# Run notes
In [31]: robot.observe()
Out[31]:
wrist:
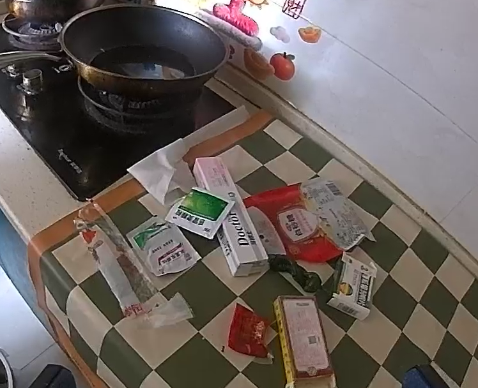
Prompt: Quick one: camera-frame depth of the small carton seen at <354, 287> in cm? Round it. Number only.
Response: 58

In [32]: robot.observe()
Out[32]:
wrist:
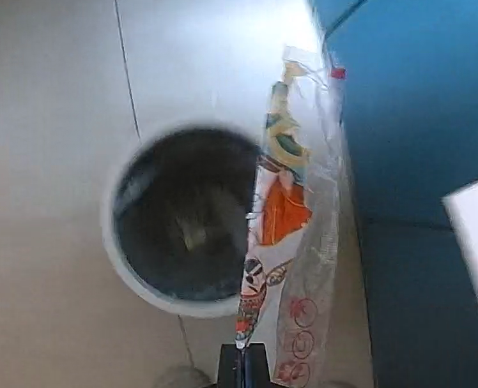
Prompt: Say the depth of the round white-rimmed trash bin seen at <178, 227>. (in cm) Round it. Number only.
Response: 57

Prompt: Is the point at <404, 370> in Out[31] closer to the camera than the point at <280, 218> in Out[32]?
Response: No.

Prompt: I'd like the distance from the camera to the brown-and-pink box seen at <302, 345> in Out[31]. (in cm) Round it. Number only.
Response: 49

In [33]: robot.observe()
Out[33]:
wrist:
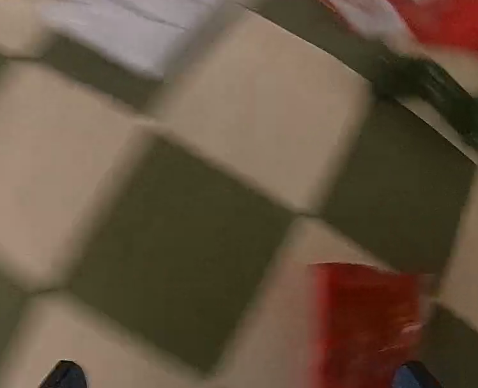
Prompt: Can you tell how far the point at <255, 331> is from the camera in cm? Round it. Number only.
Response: 16

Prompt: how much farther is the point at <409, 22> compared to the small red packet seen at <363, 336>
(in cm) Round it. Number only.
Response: 4

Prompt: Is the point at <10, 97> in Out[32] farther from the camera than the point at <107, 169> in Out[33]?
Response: Yes.

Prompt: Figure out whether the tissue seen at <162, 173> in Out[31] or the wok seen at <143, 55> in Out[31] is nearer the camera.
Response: tissue

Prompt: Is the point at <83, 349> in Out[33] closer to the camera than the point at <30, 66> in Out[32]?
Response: Yes.

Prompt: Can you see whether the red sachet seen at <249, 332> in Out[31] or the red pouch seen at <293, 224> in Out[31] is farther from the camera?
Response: red pouch

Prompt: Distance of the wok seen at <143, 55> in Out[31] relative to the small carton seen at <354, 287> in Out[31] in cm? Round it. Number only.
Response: 60

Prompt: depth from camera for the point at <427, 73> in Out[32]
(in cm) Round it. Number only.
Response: 40

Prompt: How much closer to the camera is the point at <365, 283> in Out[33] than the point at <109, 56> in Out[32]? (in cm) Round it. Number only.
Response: 49

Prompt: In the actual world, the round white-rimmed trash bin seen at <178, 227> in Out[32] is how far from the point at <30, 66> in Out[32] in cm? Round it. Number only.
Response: 42

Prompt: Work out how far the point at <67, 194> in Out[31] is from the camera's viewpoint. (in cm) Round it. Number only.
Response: 56

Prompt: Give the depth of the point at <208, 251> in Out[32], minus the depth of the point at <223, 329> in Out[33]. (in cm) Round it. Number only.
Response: 43

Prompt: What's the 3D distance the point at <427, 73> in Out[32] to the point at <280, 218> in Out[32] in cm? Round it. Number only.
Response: 38

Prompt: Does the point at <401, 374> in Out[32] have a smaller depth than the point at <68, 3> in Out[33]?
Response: No.

